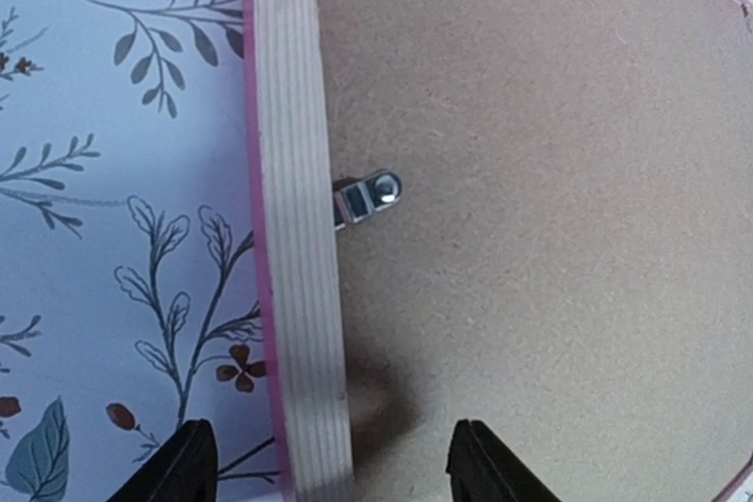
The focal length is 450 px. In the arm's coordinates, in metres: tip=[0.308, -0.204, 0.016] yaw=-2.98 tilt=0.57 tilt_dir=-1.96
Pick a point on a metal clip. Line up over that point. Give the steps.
Metal clip: at (365, 197)
Going straight down, the gripper lands at: (332, 442)
Gap right in the image ≈ 0.010 m
Gap up in the image ≈ 0.056 m
Image right, in the arm's axes = (cos(yaw), sin(yaw)) = (cos(-2.98), sin(-2.98)) = (-0.987, -0.161)
Image up, in the arm's axes = (-sin(yaw), cos(yaw)) = (0.161, -0.987)
Move = gap right * image right + gap up * image up = 0.010 * (-0.987, -0.161) + 0.056 * (0.161, -0.987) = (-0.001, -0.057) m
New position = tip + move = (0.308, -0.204) + (-0.001, -0.057) = (0.307, -0.261) m
Distance to move = sqrt((-0.001)^2 + (-0.057)^2) = 0.057 m
Lined up before the move (within 0.02 m)? 0.057 >= 0.02, so no
